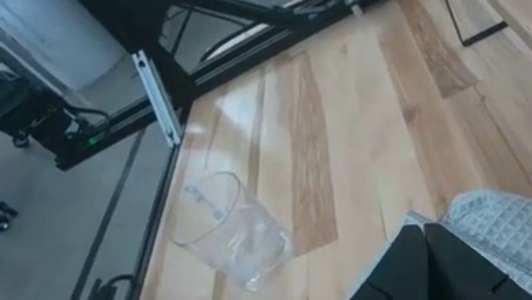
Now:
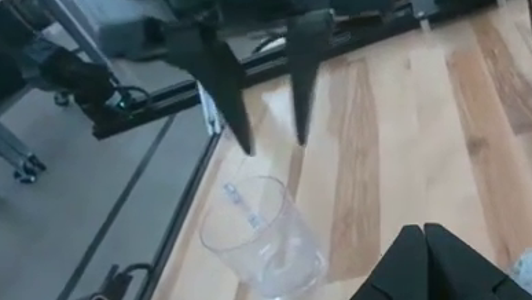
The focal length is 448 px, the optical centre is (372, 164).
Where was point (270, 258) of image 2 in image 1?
[239, 245]
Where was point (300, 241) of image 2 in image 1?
[264, 226]
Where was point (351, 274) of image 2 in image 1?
[314, 246]
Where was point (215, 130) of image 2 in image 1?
[174, 141]
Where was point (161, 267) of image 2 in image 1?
[143, 275]
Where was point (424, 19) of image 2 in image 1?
[354, 5]
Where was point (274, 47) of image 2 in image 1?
[219, 54]
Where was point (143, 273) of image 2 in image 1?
[126, 283]
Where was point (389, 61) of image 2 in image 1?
[328, 49]
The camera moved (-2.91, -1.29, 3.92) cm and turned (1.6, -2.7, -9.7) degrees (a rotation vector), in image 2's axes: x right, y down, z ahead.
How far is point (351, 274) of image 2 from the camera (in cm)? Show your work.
In image 1: (314, 246)
Lens distortion: small
Corrected for the turn = (314, 246) rotated by (-1.6, 2.7, 9.7) degrees = (321, 249)
Parallax in x = 321 - 351 = -30 px
Pixels from centre = 321 - 372 = -51 px
Depth = (focal length * move right - pixels from centre * move ahead) / parallax = (448 * (-2.91) - (-51) * 3.92) / (-30) = (-1303.68 - (-199.92)) / (-30) = -1103.76 / (-30) = 36.8 cm
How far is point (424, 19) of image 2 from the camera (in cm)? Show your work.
In image 1: (354, 5)
Lens distortion: small
Corrected for the turn = (354, 5) rotated by (-1.6, 2.7, 9.7) degrees = (401, 20)
Parallax in x = 401 - 424 = -23 px
Pixels from centre = 401 - 372 = 29 px
Depth = (focal length * move right - pixels from centre * move ahead) / parallax = (448 * (-2.91) - 29 * 3.92) / (-23) = (-1303.68 - 113.68) / (-23) = -1417.36 / (-23) = 61.6 cm
